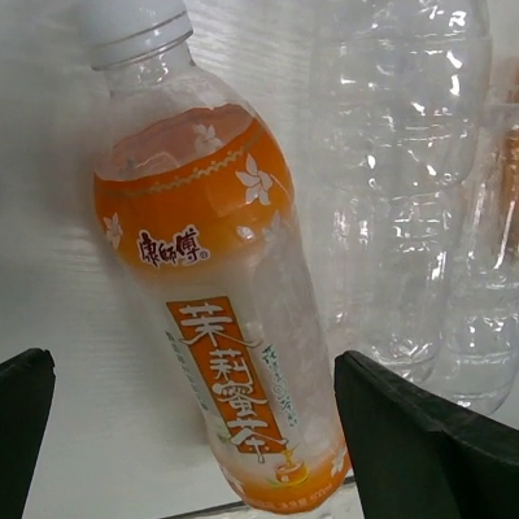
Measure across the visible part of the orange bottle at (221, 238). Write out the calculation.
Actual size: about 5.6 cm
Endpoints: (136, 281), (293, 204)
Size in the image = sqrt((293 - 136)^2 + (281 - 204)^2) = 175 px
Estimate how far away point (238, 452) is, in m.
0.211
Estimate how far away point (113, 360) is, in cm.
22.0
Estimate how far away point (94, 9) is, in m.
0.134
